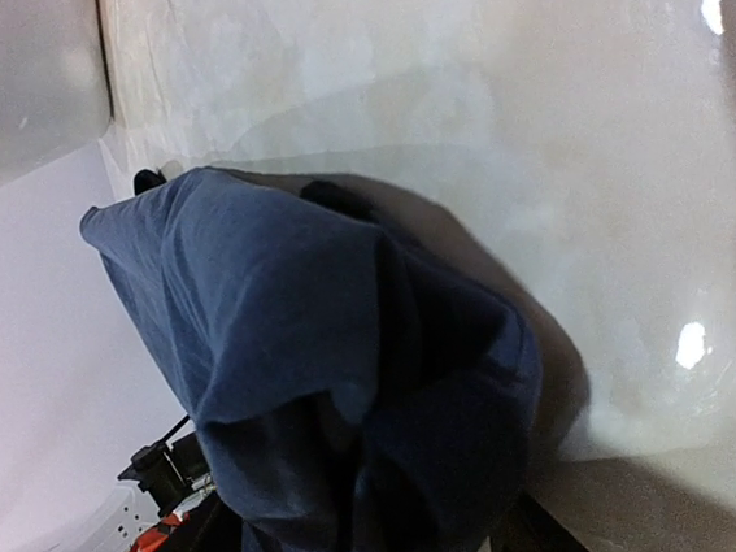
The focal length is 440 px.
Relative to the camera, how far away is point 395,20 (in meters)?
0.07

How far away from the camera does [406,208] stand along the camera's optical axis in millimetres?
86

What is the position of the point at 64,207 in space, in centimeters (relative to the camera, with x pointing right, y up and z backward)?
(-44.8, 10.3, -54.4)

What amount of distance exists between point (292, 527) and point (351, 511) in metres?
0.01

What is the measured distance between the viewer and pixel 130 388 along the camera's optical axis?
2.267ft

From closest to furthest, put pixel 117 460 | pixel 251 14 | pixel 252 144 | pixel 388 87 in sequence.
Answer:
pixel 388 87 < pixel 251 14 < pixel 252 144 < pixel 117 460

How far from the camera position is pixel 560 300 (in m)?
0.07

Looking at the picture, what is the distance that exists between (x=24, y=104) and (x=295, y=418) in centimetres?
35.5

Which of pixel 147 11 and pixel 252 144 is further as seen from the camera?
pixel 147 11

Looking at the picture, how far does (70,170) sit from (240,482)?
0.66m

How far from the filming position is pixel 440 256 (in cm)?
8.3

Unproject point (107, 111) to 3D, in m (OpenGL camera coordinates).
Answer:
(-0.227, 0.145, -0.323)

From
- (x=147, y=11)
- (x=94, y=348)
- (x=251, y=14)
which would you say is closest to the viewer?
(x=251, y=14)

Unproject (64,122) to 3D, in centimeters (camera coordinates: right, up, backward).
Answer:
(-25.1, 12.8, -29.2)

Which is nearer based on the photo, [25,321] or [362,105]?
[362,105]

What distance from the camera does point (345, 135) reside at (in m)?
0.09

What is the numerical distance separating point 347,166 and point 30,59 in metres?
0.32

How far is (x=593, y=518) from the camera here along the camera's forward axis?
0.07 metres

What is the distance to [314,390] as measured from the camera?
5.4 cm

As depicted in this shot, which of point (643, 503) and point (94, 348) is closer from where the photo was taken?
point (643, 503)

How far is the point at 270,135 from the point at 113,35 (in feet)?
0.79

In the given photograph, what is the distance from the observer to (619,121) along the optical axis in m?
0.05
